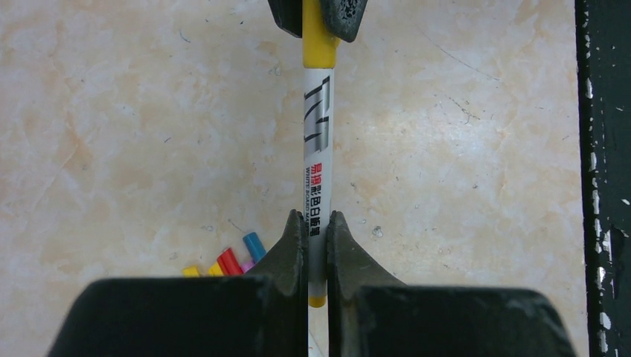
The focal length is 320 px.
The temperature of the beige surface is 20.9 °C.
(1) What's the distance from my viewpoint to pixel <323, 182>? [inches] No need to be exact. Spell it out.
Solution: Five inches.
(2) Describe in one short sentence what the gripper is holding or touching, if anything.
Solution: The gripper is holding a white marker with a yellow cap.
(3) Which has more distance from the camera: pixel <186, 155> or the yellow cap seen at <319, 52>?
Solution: Pixel <186, 155>.
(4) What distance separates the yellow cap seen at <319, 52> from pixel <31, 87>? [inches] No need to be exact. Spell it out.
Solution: Fourteen inches.
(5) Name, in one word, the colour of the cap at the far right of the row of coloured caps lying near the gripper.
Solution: Blue
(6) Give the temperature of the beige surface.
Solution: 20.9 °C
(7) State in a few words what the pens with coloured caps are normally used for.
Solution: Drawing and colouring
